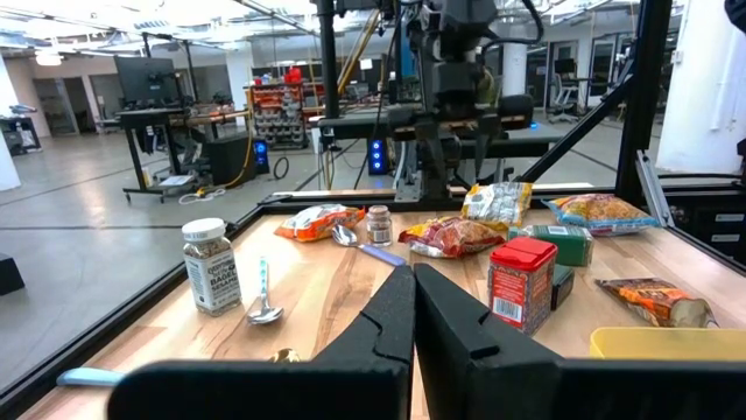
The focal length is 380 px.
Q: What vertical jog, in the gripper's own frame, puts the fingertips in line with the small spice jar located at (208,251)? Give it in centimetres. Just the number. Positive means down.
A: 13.1
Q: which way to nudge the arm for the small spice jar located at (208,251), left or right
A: left
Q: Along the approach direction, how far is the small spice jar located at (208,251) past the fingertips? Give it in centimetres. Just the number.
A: 29.0
